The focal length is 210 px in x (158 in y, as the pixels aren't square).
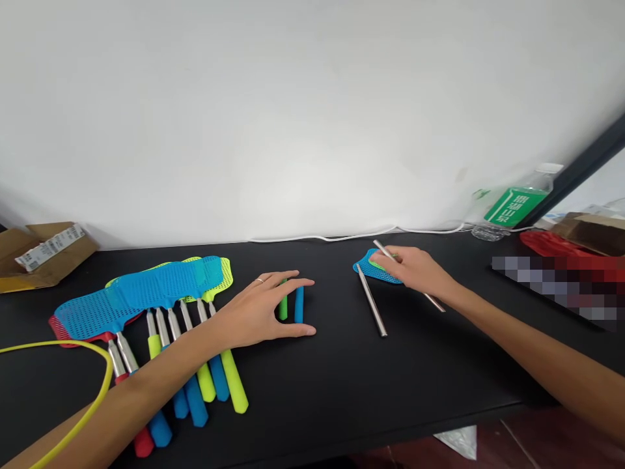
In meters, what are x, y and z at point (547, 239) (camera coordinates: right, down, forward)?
(0.522, 0.015, 0.463)

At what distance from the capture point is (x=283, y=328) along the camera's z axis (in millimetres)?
259

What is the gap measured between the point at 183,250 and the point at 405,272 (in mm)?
468

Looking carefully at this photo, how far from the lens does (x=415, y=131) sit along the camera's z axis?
1.428 ft

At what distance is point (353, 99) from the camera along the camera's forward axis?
423 mm

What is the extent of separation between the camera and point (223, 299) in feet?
1.093

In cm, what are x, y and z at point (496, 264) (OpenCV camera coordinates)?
(36.9, 8.1, 41.8)

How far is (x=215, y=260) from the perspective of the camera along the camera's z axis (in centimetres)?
40.3

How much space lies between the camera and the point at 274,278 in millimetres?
317

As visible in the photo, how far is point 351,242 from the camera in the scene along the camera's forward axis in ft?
1.651

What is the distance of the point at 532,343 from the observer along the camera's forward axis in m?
0.228

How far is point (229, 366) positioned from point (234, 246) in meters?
0.311

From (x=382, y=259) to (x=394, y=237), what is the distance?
23.7 cm

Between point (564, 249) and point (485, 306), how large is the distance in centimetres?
36.6

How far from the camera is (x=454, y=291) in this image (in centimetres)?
27.5

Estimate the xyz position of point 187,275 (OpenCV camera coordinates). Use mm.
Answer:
(-221, 96, 363)
